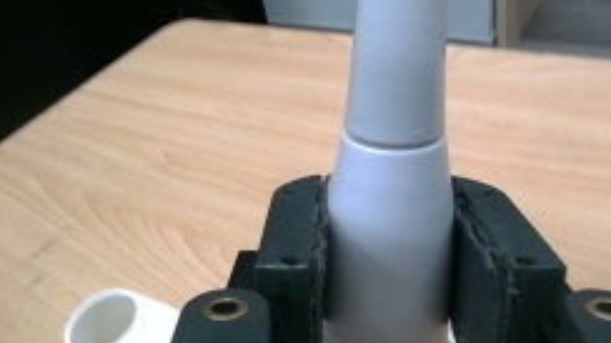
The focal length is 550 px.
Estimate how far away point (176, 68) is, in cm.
48.1
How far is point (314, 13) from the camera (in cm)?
155.1
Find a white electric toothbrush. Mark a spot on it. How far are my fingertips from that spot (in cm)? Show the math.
Where the fingertips would meet: at (380, 219), depth ≈ 11.2 cm
White electric toothbrush: at (391, 189), depth ≈ 8.6 cm
Ahead = object depth − fingertip depth = 8.6 − 11.2 = -2.6 cm
Right of the fingertips ≈ 0.0 cm
Down from the fingertips ≈ -0.6 cm
Distance = √(ahead² + right² + down²) = √((-2.6)² + 0.0² + (-0.6)²) = 2.7 cm
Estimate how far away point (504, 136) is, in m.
0.33
